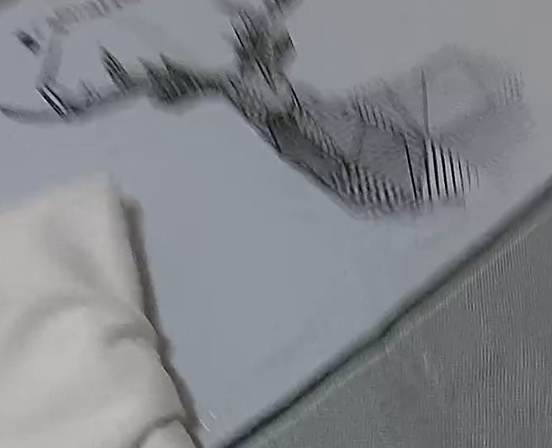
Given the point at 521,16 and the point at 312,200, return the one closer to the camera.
the point at 312,200
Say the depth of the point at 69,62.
0.305 m
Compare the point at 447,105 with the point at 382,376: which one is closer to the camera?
the point at 382,376
